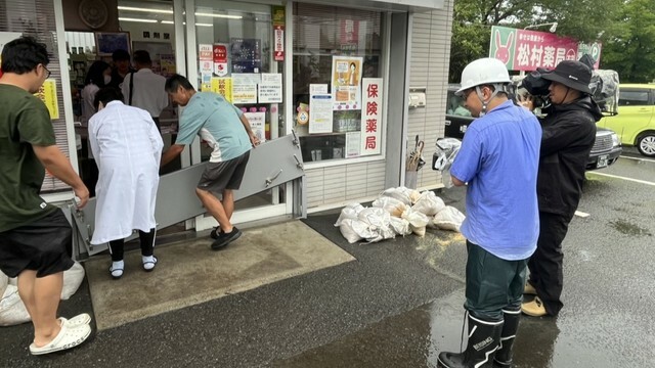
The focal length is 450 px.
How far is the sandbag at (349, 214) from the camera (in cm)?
520.7
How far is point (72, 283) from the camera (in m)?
3.628
